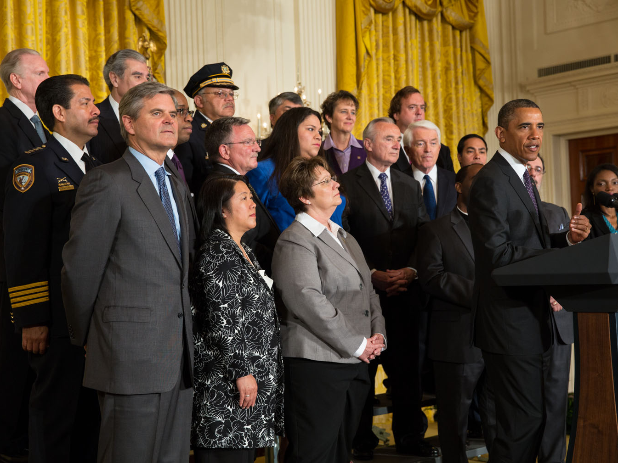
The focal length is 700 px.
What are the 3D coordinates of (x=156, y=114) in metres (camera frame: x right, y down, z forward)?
(-0.54, -0.41, 2.50)

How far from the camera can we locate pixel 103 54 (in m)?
5.01

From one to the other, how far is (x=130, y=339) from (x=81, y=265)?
0.28m

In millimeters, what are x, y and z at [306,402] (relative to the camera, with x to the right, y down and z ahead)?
(-11, 698, 2860)

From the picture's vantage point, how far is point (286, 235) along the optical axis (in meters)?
3.01

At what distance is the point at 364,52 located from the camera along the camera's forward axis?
663 centimetres

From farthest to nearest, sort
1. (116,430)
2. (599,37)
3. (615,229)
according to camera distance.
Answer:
(599,37) → (615,229) → (116,430)

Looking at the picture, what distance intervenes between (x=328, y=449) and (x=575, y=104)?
5573 mm

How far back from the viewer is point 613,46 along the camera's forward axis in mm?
6873

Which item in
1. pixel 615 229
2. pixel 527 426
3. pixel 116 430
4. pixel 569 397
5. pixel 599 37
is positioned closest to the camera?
pixel 116 430

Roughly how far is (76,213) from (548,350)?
1.93 m

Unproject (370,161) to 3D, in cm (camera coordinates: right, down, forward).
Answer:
(36, -41, 407)

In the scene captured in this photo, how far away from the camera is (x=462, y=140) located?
15.6ft

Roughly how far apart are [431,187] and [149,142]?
7.54ft

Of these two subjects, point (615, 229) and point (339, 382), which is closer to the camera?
point (339, 382)

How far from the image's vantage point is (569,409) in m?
5.42

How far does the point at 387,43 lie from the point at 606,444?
543cm

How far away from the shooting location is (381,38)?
6.99 m

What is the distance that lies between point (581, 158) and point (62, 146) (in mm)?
6008

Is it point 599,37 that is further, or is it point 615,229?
point 599,37

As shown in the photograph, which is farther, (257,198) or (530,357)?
(257,198)

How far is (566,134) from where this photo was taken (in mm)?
7366

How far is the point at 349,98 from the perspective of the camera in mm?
4453
